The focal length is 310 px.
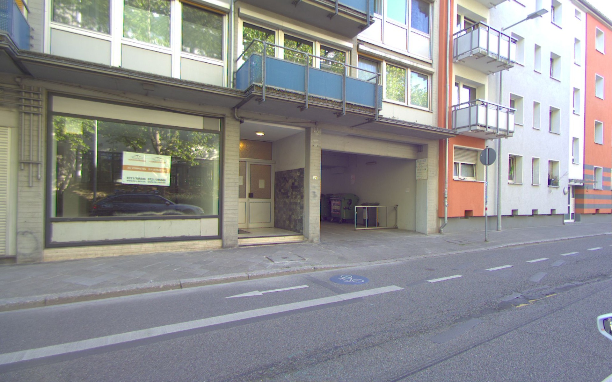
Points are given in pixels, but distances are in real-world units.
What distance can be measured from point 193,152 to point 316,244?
5745 millimetres

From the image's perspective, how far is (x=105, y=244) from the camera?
6907 millimetres

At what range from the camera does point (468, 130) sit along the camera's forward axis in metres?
12.3

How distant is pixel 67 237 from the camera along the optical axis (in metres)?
6.63

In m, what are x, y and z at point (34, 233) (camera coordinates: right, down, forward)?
(-5.46, 0.76, 6.26)

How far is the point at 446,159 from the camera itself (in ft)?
40.9

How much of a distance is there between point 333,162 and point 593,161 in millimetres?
16943

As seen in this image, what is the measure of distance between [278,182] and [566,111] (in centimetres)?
1760

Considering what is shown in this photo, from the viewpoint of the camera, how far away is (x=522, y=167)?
1543 cm

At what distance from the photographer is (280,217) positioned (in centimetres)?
1135

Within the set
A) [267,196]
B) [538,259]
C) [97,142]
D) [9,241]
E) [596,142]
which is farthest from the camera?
[596,142]

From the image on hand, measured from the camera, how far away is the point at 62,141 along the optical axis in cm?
1060

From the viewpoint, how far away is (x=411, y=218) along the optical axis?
12.9 meters

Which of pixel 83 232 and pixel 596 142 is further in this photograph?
pixel 596 142

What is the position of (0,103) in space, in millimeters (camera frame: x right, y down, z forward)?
(-5916, -1668, 6038)

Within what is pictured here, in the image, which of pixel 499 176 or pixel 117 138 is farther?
pixel 499 176

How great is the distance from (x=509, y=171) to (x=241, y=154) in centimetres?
1316

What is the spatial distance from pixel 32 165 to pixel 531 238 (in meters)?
14.7

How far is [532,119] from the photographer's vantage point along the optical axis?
53.0 ft

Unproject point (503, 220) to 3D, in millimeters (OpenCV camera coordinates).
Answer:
(9222, 1239, 14864)

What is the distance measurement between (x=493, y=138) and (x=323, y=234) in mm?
9332

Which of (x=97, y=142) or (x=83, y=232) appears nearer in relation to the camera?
(x=83, y=232)

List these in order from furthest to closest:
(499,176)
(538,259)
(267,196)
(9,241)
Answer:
(499,176) → (267,196) → (538,259) → (9,241)
